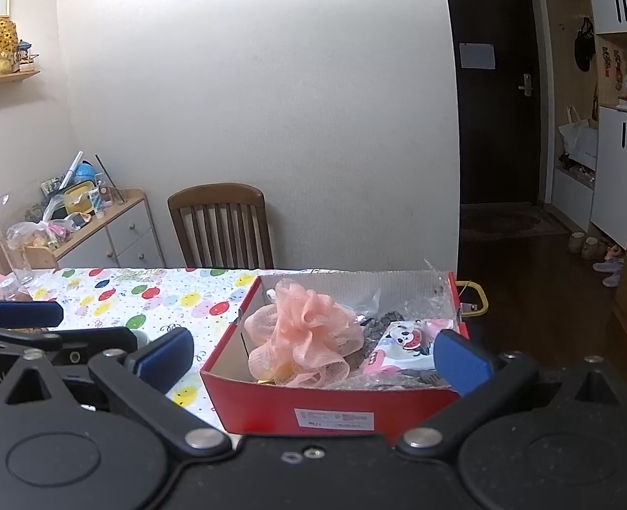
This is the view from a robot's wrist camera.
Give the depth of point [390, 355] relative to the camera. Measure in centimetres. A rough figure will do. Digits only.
35

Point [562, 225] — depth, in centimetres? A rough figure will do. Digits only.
238

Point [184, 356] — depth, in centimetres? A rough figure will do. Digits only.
12

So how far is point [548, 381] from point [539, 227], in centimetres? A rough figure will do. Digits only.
288

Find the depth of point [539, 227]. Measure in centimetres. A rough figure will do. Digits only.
242

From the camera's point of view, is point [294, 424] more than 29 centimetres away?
yes

